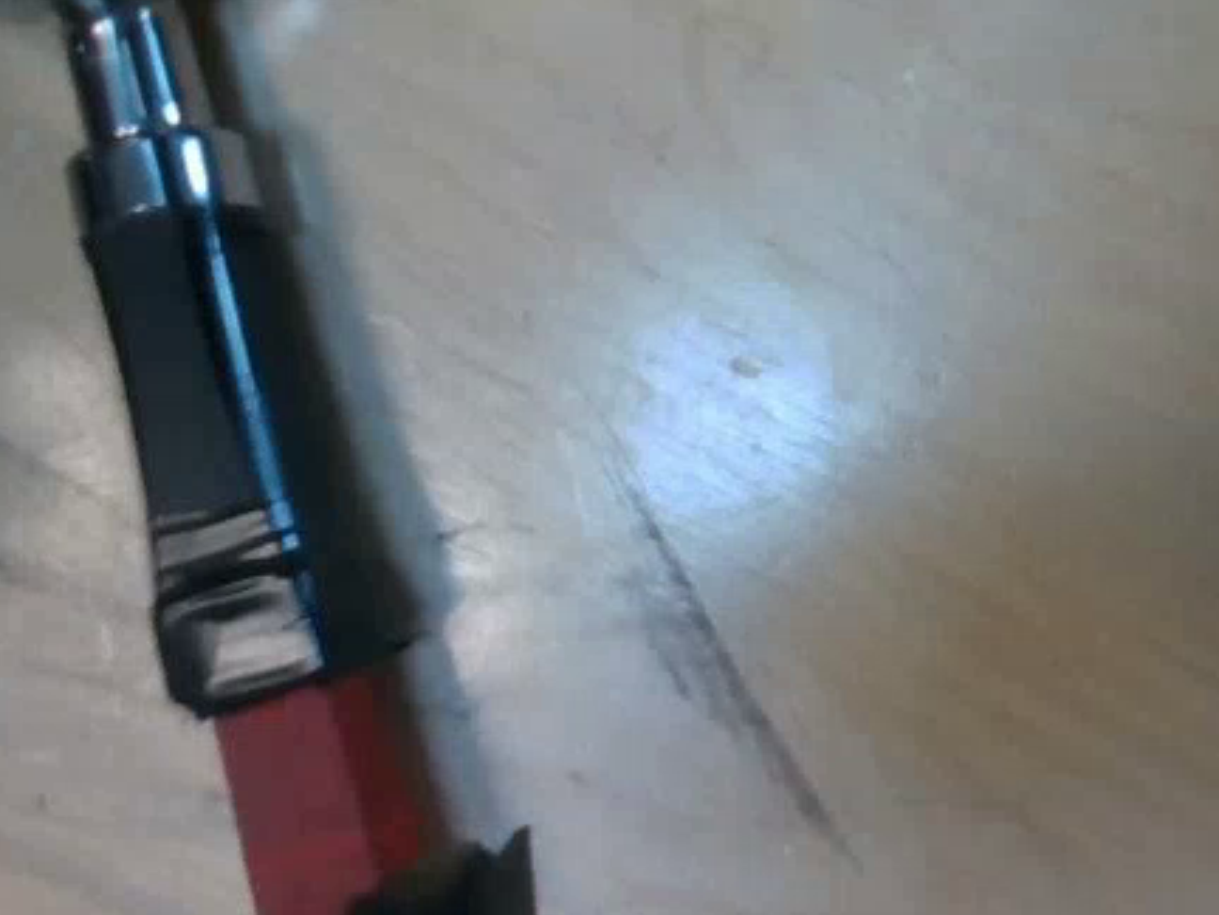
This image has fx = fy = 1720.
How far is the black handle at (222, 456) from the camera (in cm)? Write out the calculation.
Physical span ≈ 7.0 cm
Endpoints: (144, 213), (296, 684)
Apparent span = sqrt((296 - 144)^2 + (684 - 213)^2) = 495 px
Depth = focal length * physical span / apparent span = 1720 * 7.0 / 495 = 24.3 cm
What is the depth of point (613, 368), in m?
0.266
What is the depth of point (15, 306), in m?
0.271
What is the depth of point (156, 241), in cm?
24.7
